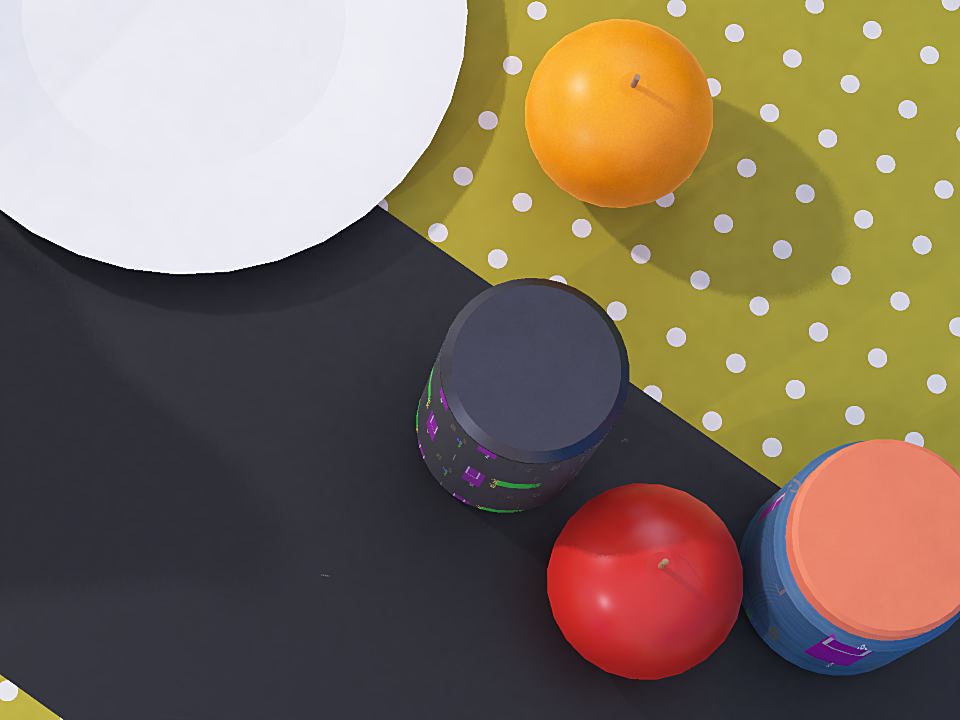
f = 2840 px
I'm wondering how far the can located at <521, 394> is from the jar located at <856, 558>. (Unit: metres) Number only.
0.146
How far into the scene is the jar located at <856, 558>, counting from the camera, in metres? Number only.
1.103
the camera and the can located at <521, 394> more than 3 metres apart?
nope
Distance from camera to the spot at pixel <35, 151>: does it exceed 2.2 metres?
nope
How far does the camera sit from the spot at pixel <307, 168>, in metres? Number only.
1.208
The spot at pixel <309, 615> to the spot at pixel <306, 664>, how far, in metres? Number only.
0.020
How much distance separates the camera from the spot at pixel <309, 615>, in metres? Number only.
1.173
